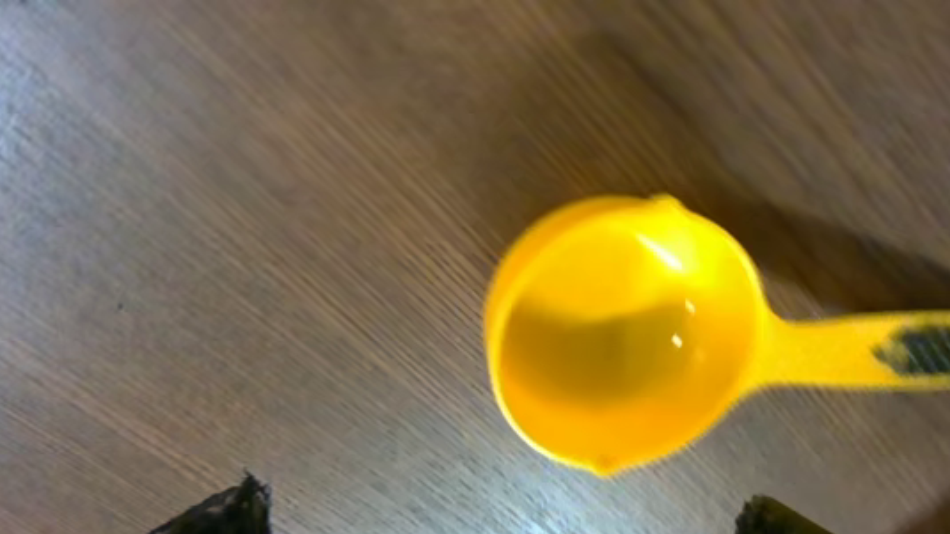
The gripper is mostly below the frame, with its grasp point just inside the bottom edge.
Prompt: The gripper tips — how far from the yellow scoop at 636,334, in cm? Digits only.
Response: 7.5

